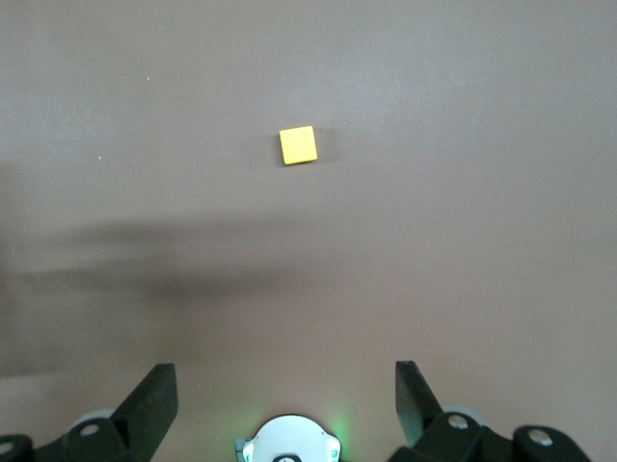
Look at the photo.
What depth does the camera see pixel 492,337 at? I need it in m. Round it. 0.67
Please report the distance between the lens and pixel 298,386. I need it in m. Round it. 0.69
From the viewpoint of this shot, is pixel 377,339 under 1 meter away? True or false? true
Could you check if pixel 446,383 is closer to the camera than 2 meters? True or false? true
